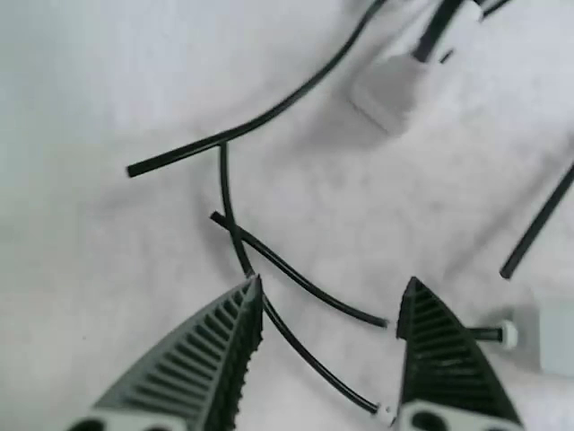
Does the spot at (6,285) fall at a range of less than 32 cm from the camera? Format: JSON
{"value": true}

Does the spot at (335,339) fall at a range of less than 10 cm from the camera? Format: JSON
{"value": false}

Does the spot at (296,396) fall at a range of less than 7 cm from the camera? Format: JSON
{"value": false}

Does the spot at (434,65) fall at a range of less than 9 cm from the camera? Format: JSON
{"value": false}

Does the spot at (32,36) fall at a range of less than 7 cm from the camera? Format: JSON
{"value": false}

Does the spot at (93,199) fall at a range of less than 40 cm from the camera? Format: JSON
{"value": true}

